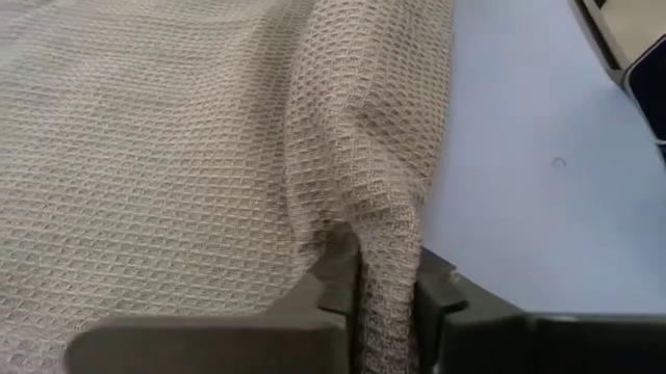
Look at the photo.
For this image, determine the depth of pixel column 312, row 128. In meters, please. 0.106 meters
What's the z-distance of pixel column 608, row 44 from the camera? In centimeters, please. 12.4 centimeters
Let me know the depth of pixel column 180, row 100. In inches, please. 5.2 inches
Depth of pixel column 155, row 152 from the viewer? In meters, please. 0.121 meters
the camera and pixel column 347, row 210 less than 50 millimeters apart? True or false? false
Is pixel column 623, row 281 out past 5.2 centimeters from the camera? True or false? true
